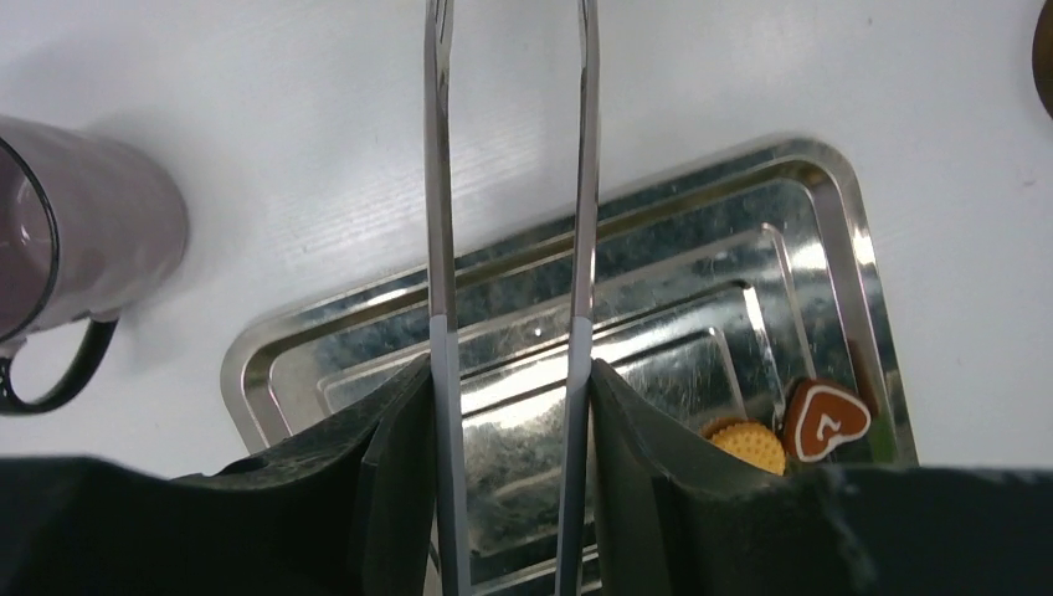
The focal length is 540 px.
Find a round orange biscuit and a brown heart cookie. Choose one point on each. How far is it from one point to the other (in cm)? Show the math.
Round orange biscuit: at (744, 440), depth ≈ 29.5 cm
Brown heart cookie: at (827, 415), depth ≈ 29.7 cm
Offset across the image ≈ 4.9 cm
Depth offset = 29.7 − 29.5 = 0.2 cm
Total distance = √(offset across the image² + depth offset²) = √(4.9² + 0.2²) = 4.9 cm
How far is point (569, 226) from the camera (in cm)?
27.7
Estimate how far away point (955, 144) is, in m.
0.28
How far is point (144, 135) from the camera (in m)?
0.27
